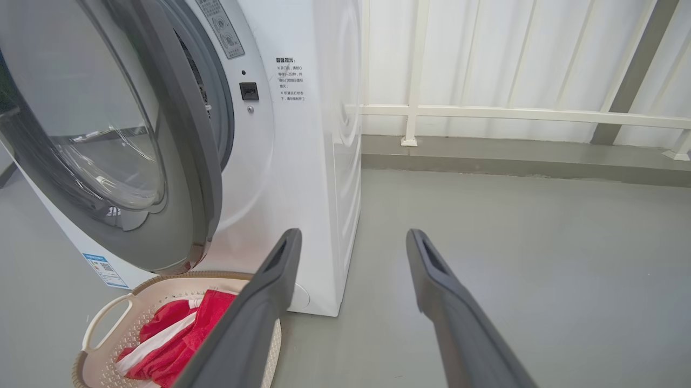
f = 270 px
Query: Please report the distance between the lens and the washing machine near 302,178.
Result: 14.5 in
Query: Estimate the distance between the camera and the point at 509,67.
Result: 39.7 in
Query: Is it the case that the point at 149,336 lies farther from the camera than the point at 273,98?
Result: Yes
